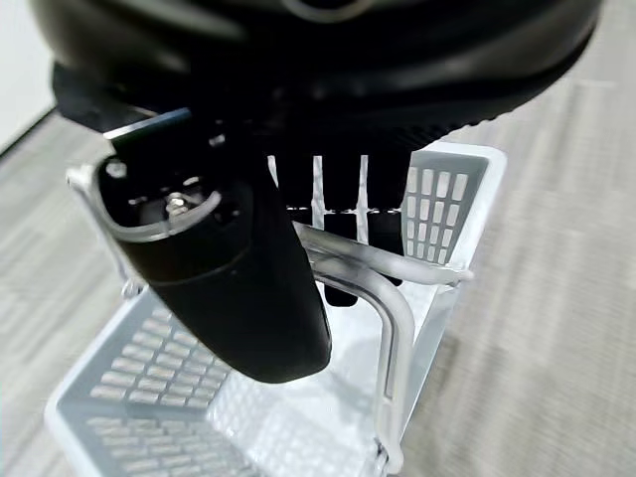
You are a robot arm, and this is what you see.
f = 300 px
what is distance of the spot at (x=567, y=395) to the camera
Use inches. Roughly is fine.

Roughly 21in from the viewpoint.

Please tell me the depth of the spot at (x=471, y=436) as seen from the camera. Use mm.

I'd say 537mm.

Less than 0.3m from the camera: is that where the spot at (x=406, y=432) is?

no

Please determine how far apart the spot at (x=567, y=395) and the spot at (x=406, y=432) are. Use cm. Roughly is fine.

Roughly 29cm in a straight line.

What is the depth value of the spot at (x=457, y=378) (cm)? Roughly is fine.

59cm, roughly.

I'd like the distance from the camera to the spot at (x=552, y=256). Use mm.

That's 655mm.

